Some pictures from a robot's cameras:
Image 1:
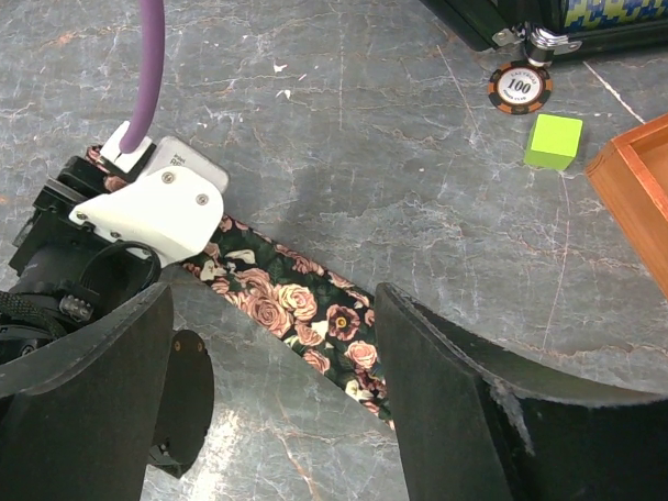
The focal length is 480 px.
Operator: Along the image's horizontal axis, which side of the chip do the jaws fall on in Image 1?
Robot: left
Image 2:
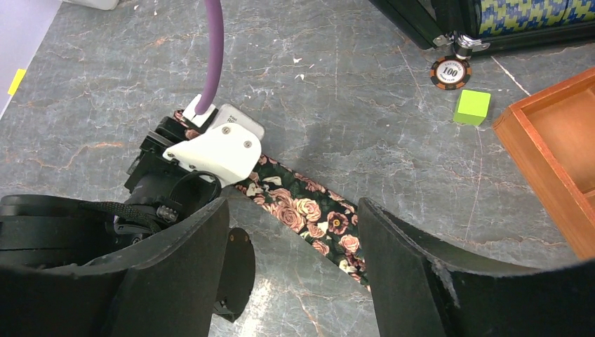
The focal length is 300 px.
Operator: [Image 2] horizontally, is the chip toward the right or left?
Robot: right
